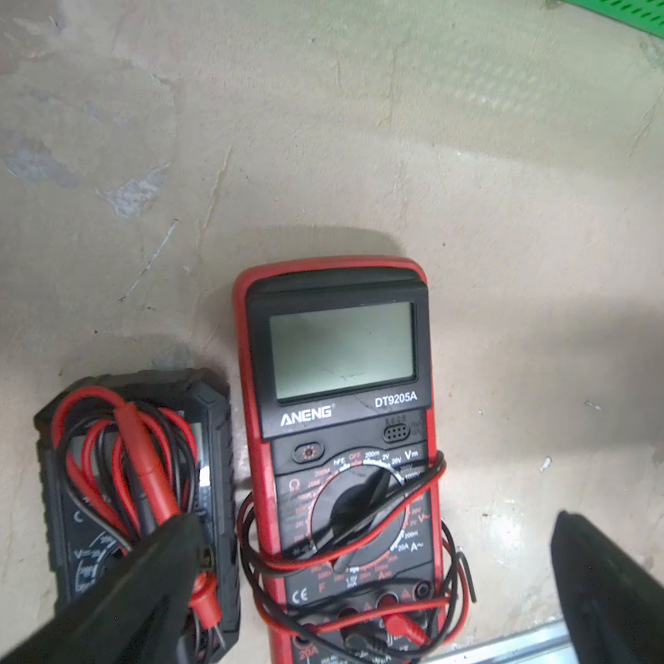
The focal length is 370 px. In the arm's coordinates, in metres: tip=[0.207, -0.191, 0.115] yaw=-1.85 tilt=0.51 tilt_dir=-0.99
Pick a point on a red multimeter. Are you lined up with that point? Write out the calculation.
Red multimeter: at (341, 431)
Where the gripper would land: (325, 435)
Gap right in the image ≈ 0.007 m
Gap up in the image ≈ 0.000 m
Image right, in the arm's axes = (cos(yaw), sin(yaw)) = (cos(-1.85), sin(-1.85)) = (-0.276, -0.961)
Image up, in the arm's axes = (-sin(yaw), cos(yaw)) = (0.961, -0.276)
Move = gap right × image right + gap up × image up = 0.007 × (-0.276, -0.961) + 0.000 × (0.961, -0.276) = (-0.002, -0.007) m
Target = tip + move = (0.207, -0.191) + (-0.002, -0.007) = (0.205, -0.198) m
Distance to move = √((-0.002)² + (-0.007)²) = 0.007 m
Lined up (within 0.02 m)? 0.007 < 0.02, so yes
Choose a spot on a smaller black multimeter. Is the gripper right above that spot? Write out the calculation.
Smaller black multimeter: at (135, 489)
Where the gripper would land: (325, 435)
Gap right in the image ≈ -0.068 m
Gap up in the image ≈ -0.008 m
Image right, in the arm's axes = (cos(yaw), sin(yaw)) = (cos(-1.85), sin(-1.85)) = (-0.276, -0.961)
Image up, in the arm's axes = (-sin(yaw), cos(yaw)) = (0.961, -0.276)
Move = gap right × image right + gap up × image up = -0.068 × (-0.276, -0.961) + (-0.008) × (0.961, -0.276) = (0.011, 0.068) m
Target = tip + move = (0.207, -0.191) + (0.011, 0.068) = (0.218, -0.123) m
Distance to move = √(0.011² + 0.068²) = 0.069 m
Lined up (within 0.02 m)? 0.069 ≥ 0.02, so no
